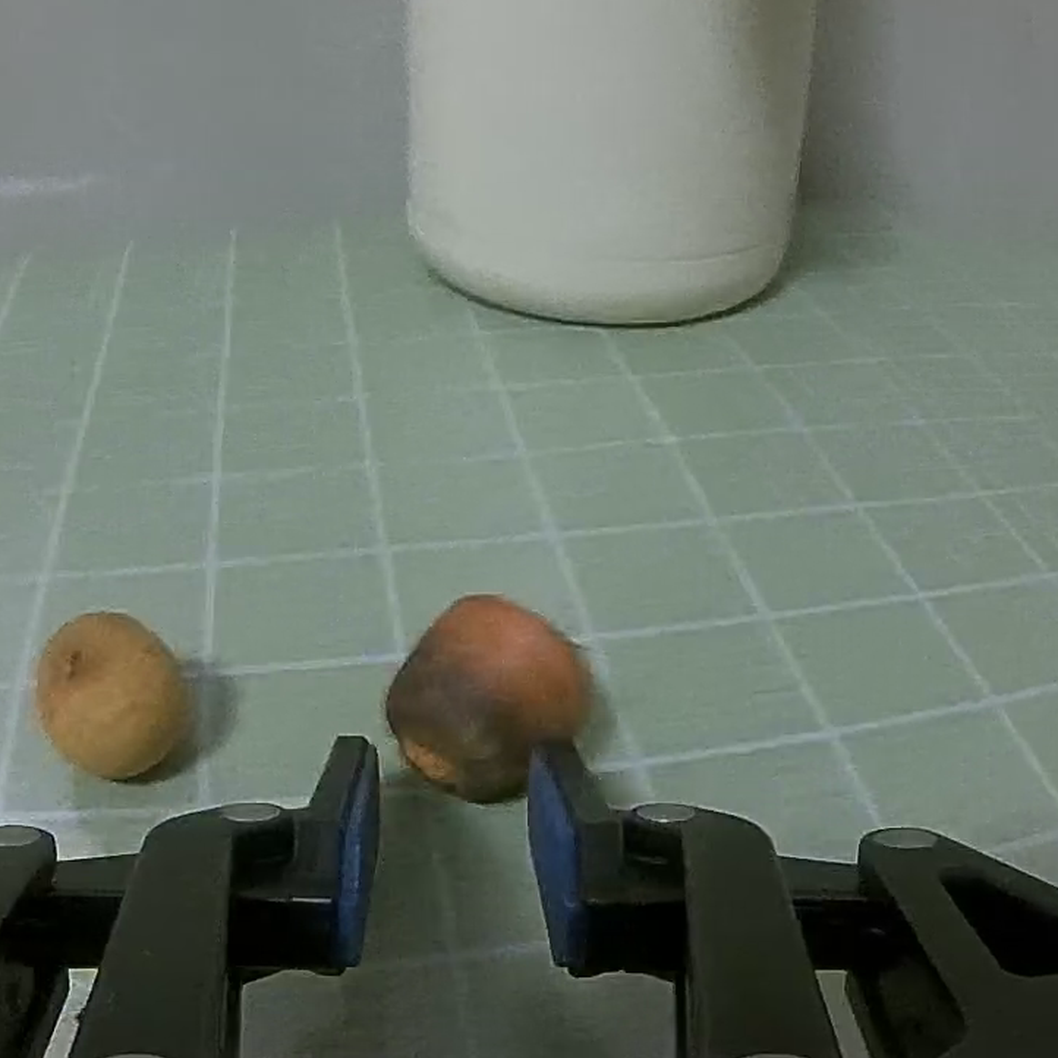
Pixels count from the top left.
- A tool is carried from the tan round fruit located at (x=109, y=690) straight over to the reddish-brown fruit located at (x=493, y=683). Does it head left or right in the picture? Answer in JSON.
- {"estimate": "right"}
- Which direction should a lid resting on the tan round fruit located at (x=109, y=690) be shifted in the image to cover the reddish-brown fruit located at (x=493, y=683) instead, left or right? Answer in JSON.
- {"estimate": "right"}
